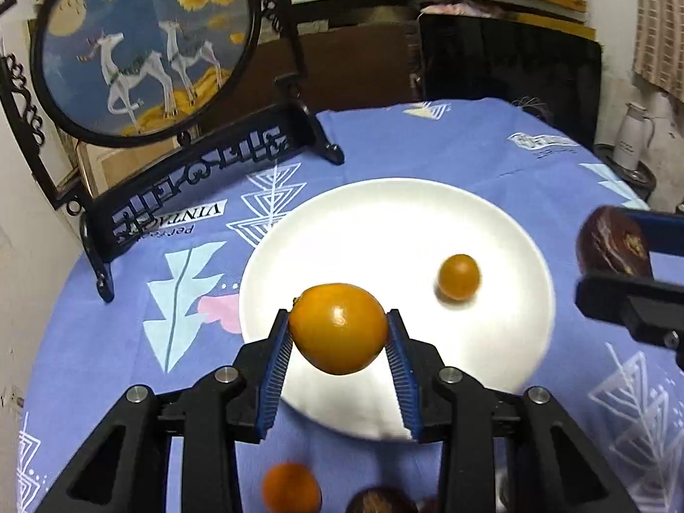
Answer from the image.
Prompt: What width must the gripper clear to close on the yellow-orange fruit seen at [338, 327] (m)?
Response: ~0.035 m

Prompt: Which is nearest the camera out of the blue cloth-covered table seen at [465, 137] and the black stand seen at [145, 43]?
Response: The black stand

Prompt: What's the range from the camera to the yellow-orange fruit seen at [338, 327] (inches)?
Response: ~3.9 in

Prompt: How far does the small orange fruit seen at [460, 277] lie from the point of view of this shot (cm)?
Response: ~21.6 cm

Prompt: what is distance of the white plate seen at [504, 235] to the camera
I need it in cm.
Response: ~25.4 cm

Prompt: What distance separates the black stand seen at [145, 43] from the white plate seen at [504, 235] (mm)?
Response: ~448 mm

